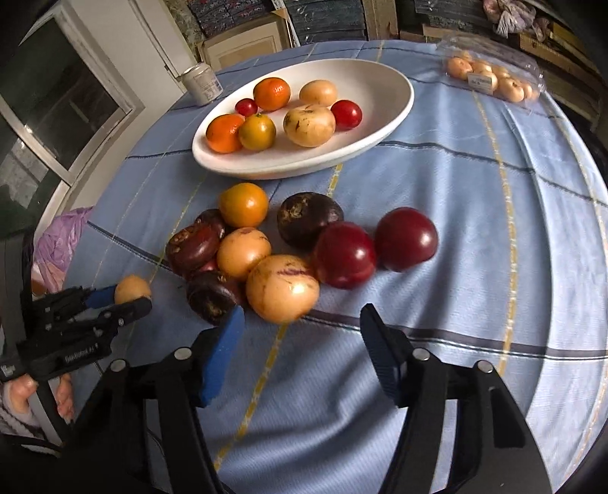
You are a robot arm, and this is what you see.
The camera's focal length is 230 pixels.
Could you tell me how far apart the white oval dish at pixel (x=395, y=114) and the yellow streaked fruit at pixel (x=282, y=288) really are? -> 17.1 centimeters.
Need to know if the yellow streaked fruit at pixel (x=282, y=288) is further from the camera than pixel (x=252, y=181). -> No.
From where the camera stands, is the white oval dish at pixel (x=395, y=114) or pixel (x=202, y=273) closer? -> Pixel (x=202, y=273).
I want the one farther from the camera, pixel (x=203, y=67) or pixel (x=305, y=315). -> Pixel (x=203, y=67).
